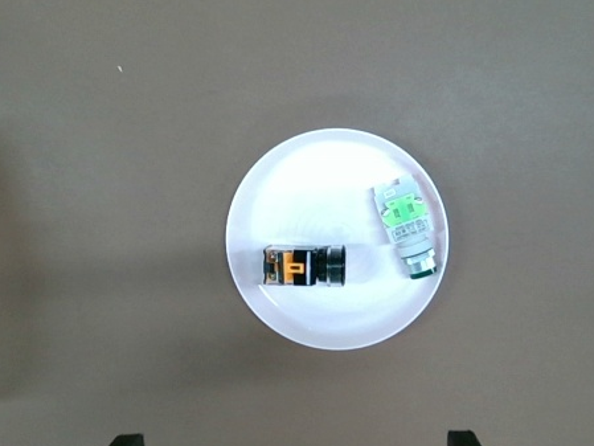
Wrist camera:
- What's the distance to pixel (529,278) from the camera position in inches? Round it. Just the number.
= 17
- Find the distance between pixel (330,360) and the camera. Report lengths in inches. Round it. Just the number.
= 18
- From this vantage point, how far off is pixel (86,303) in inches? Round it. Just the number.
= 18
